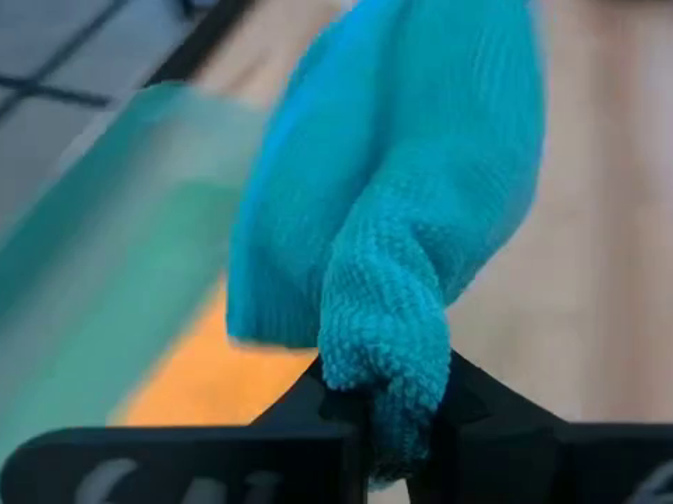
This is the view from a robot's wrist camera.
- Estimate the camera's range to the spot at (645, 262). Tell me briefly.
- Roughly 27.3 cm from the viewpoint.
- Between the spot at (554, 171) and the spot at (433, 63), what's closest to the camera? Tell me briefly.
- The nearer one is the spot at (433, 63).
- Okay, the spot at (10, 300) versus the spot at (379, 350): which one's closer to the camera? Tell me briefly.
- The spot at (379, 350) is in front.
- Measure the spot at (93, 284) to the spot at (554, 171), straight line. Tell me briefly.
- I'd say 30.4 cm.
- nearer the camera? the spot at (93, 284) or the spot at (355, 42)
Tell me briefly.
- The spot at (355, 42) is closer to the camera.
